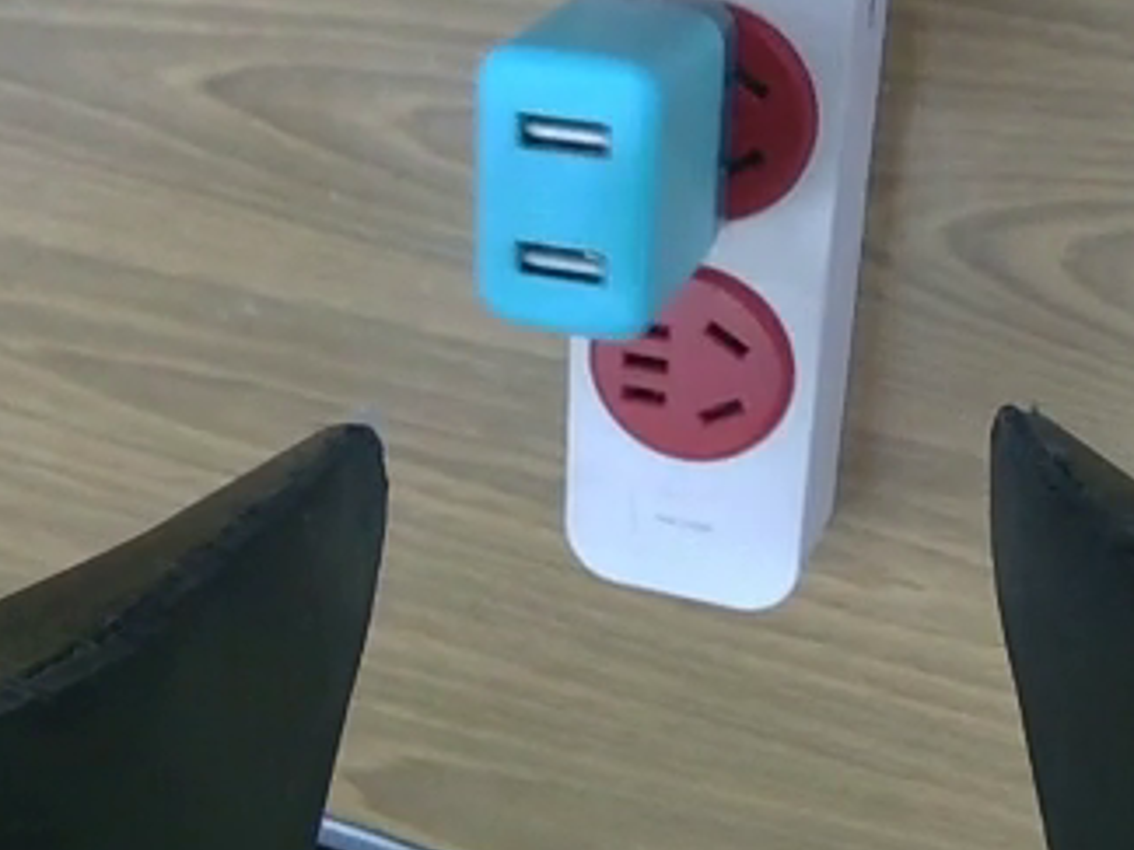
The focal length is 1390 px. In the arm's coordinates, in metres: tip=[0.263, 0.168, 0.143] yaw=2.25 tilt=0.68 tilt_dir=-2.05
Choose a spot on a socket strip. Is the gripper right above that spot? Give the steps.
Socket strip: pixel (719, 533)
Spot straight below the gripper: (895, 222)
Error right in the image ≈ -0.026 m
Error up in the image ≈ -0.053 m
Image right, in the arm's axes = (cos(yaw), sin(yaw)) = (cos(2.25), sin(2.25)) = (-0.628, 0.778)
Image up, in the arm's axes = (-sin(yaw), cos(yaw)) = (-0.778, -0.628)
Move = error right · image right + error up · image up = -0.026 · (-0.628, 0.778) + (-0.053) · (-0.778, -0.628) = (0.058, 0.013) m
Goal = tip + move = (0.263, 0.168) + (0.058, 0.013) = (0.321, 0.181) m
Length of the move = √(0.058² + 0.013²) = 0.059 m
Lined up (within 0.02 m)? 0.059 ≥ 0.02, so no
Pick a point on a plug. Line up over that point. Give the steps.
Plug: pixel (603, 103)
Spot straight below the gripper: (895, 222)
Error right in the image ≈ -0.021 m
Error up in the image ≈ 0.033 m
Image right, in the arm's axes = (cos(yaw), sin(yaw)) = (cos(2.25), sin(2.25)) = (-0.628, 0.778)
Image up, in the arm's axes = (-sin(yaw), cos(yaw)) = (-0.778, -0.628)
Move = error right · image right + error up · image up = -0.021 · (-0.628, 0.778) + 0.033 · (-0.778, -0.628) = (-0.012, -0.037) m
Goal = tip + move = (0.263, 0.168) + (-0.012, -0.037) = (0.251, 0.131) m
Length of the move = √((-0.012)² + (-0.037)²) = 0.039 m
Lined up before the move (within 0.02 m)? 0.039 ≥ 0.02, so no
